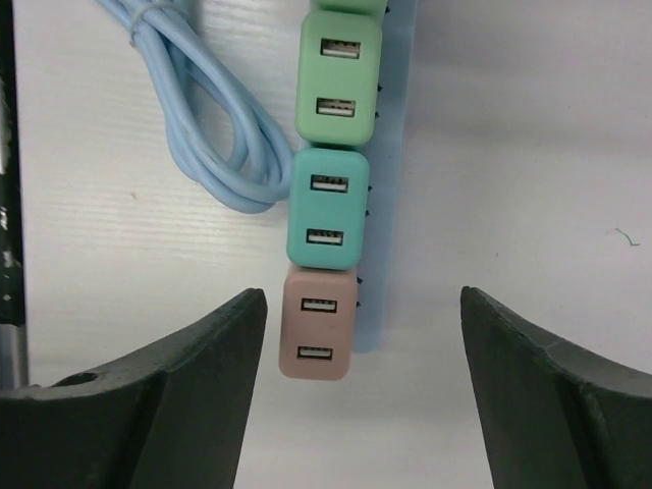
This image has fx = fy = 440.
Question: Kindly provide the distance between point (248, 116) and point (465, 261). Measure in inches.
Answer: roughly 5 inches

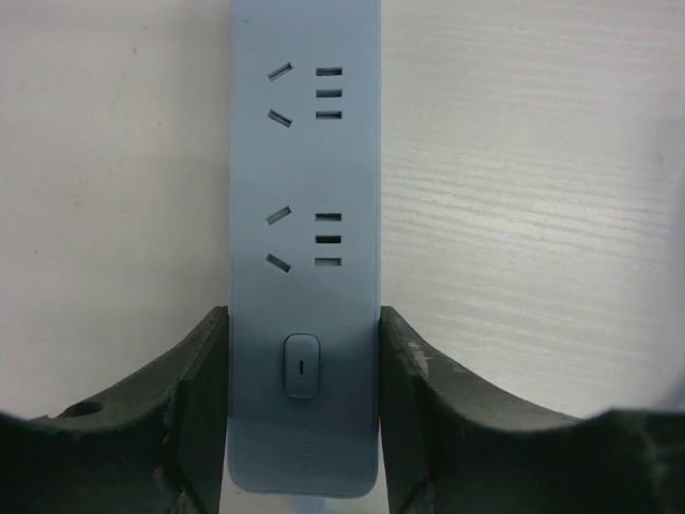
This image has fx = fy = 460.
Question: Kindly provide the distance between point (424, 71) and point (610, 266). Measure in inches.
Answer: roughly 4 inches

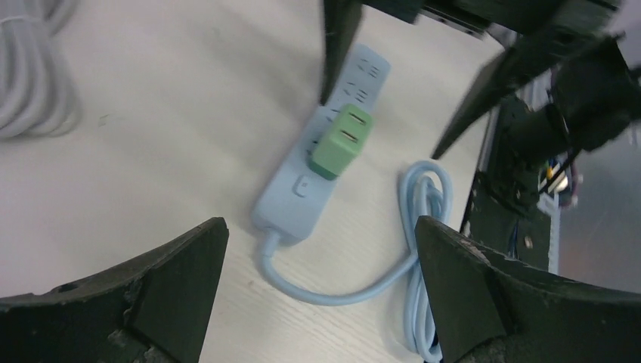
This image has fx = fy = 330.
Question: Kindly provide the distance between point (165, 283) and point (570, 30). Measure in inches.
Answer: roughly 7 inches

